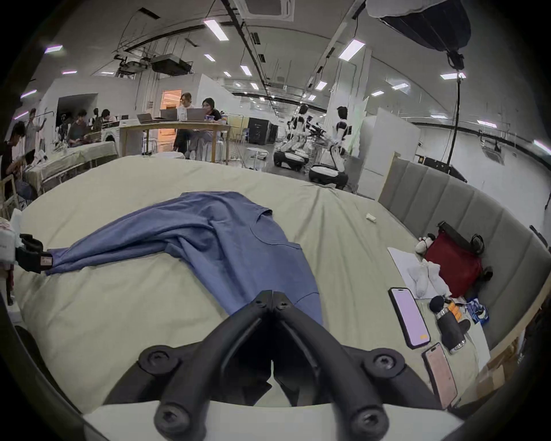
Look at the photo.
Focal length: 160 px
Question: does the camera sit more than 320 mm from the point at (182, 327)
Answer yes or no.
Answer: no

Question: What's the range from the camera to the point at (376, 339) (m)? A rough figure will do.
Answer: It's about 0.20 m away.

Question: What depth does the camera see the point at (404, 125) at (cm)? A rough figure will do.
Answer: It's roughly 203 cm from the lens.

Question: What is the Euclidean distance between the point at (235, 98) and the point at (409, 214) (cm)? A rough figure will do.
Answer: Straight line: 928 cm.

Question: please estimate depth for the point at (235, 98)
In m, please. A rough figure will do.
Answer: It's about 6.82 m away.

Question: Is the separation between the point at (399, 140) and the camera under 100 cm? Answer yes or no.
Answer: no

